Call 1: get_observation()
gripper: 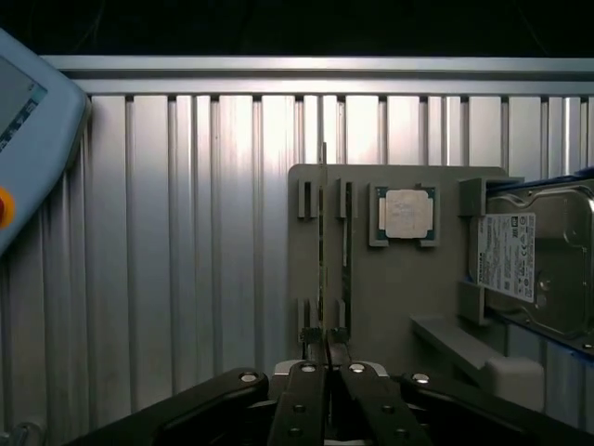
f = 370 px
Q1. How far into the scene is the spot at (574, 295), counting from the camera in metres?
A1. 0.213 m.

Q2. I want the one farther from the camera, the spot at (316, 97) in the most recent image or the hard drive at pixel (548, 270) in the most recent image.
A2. The spot at (316, 97) in the most recent image.

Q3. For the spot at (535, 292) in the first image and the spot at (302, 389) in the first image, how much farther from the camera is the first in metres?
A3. 0.151 m.

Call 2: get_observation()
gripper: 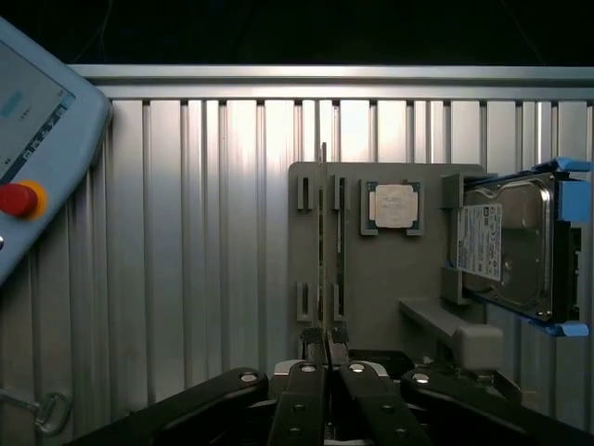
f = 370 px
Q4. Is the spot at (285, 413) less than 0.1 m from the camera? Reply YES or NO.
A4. YES.

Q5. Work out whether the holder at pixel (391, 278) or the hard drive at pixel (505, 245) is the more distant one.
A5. The holder.

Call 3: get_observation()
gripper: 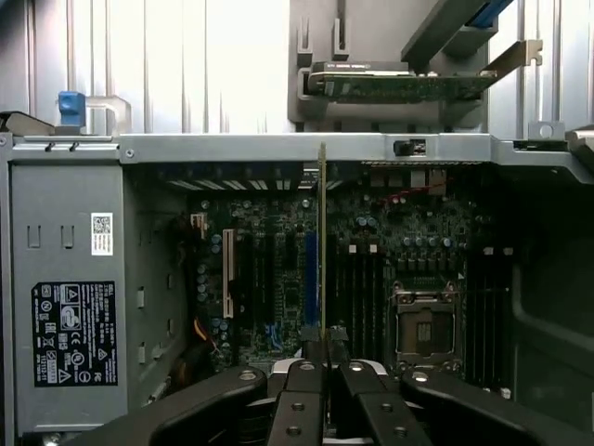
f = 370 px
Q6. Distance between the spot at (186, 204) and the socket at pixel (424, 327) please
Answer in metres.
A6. 0.269 m.

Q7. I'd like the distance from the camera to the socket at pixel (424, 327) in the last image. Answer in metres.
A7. 0.371 m.

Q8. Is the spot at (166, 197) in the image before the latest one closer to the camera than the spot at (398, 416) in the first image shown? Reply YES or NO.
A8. NO.

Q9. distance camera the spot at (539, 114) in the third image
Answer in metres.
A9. 0.392 m.

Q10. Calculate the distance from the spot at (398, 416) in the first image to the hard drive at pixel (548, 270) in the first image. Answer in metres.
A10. 0.209 m.

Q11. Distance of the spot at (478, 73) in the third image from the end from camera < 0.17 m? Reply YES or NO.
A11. NO.

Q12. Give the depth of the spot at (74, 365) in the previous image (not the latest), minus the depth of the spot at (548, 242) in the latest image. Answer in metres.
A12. 0.052 m.

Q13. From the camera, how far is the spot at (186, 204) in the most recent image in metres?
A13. 0.356 m.

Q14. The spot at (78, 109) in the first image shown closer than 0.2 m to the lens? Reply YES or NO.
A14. NO.

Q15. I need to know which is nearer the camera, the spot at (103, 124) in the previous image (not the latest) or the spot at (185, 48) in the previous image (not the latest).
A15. The spot at (103, 124) in the previous image (not the latest).

